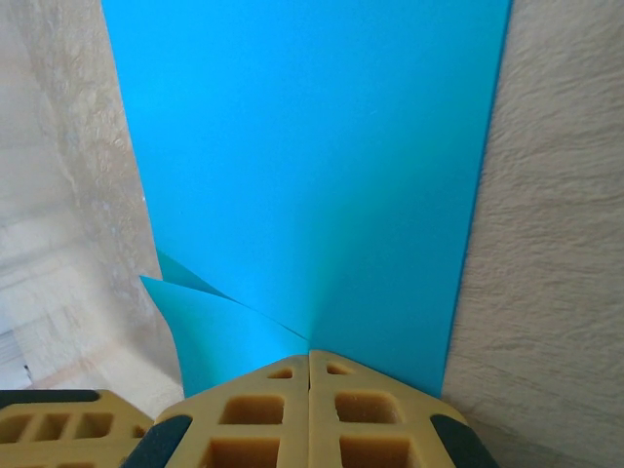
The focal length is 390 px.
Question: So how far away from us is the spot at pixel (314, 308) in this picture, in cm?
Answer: About 8.7 centimetres from the camera.

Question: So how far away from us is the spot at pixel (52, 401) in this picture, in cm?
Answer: About 12.7 centimetres from the camera.

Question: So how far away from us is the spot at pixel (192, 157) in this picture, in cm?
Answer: About 10.0 centimetres from the camera.

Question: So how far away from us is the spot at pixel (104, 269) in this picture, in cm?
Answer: About 18.0 centimetres from the camera.

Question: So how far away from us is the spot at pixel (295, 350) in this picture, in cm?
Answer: About 9.7 centimetres from the camera.

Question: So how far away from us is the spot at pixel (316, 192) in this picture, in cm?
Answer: About 7.5 centimetres from the camera.

